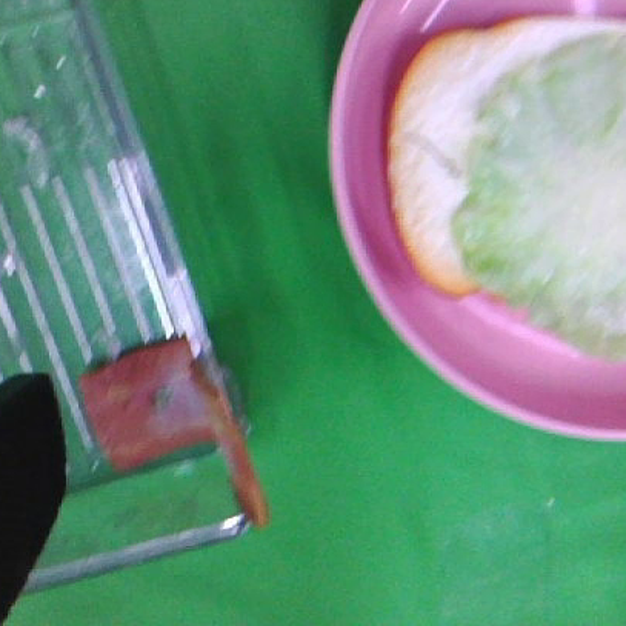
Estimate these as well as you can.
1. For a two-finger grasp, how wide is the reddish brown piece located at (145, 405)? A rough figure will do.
Approximately 4 centimeters.
